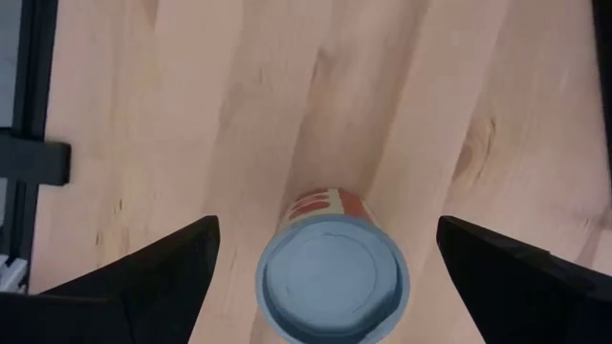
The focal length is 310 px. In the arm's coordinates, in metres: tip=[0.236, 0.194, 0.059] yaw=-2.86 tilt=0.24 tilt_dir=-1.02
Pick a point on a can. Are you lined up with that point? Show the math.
Can: pixel (332, 287)
Spot straight below the gripper: (332, 215)
Error right in the picture ≈ 0.001 m
Error up in the picture ≈ -0.033 m
Picture right, in the arm's axes = (cos(yaw), sin(yaw)) = (cos(-2.86), sin(-2.86)) = (-0.961, -0.278)
Picture up, in the arm's axes = (-sin(yaw), cos(yaw)) = (0.278, -0.961)
Move = error right · picture right + error up · picture up = 0.001 · (-0.961, -0.278) + (-0.033) · (0.278, -0.961) = (-0.010, 0.031) m
New position = tip + move = (0.236, 0.194) + (-0.010, 0.031) = (0.226, 0.225) m
Distance to move = √((-0.010)² + 0.031²) = 0.033 m
Lined up (within 0.02 m)? 0.033 ≥ 0.02, so no
